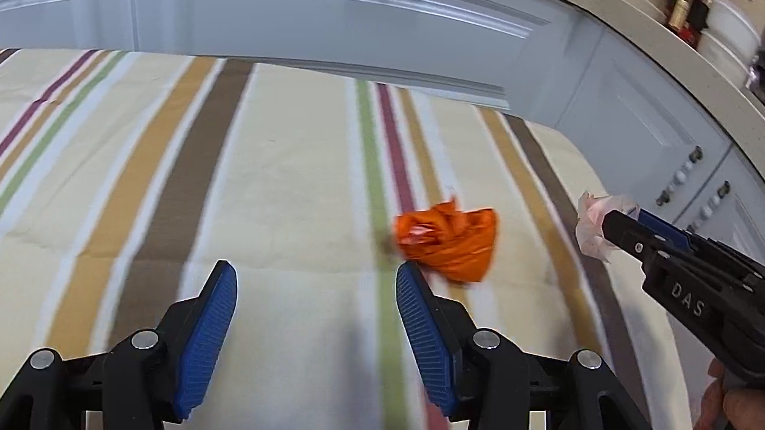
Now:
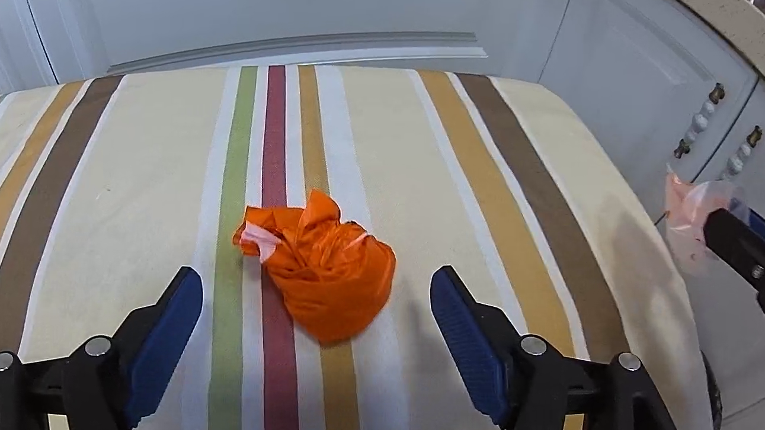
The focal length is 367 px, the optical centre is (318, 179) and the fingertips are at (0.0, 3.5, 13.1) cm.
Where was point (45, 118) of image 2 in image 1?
[185, 78]
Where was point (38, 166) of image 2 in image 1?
[191, 113]
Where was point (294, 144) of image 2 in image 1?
[406, 138]
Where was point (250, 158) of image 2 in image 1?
[378, 141]
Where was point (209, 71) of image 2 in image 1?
[330, 76]
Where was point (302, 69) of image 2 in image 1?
[399, 89]
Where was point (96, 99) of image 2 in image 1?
[235, 75]
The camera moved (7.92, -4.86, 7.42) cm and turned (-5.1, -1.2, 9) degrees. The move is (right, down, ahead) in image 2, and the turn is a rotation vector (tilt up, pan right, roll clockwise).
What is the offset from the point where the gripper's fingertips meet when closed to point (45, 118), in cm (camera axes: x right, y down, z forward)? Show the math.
In image 1: (185, 78)
Lens distortion: too large to triangulate
Depth: about 21.6 cm
Right of the camera: about -20.5 cm
Down from the camera: about -4.6 cm
From the fingertips = (right, down, depth) - fingertips = (-20.5, -4.6, 21.6) - (0.0, 3.5, 13.1) = (-20.5, -8.1, 8.5) cm
If I closed now, would that point be between the fingertips? no
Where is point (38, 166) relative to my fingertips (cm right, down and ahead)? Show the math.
In image 1: (191, 113)
Lens distortion: too large to triangulate
Depth: about 18.4 cm
Right of the camera: about -17.9 cm
Down from the camera: about -0.9 cm
From the fingertips = (right, down, depth) - fingertips = (-17.9, -0.9, 18.4) - (0.0, 3.5, 13.1) = (-17.9, -4.4, 5.3) cm
If I closed now, would that point be between the fingertips? no
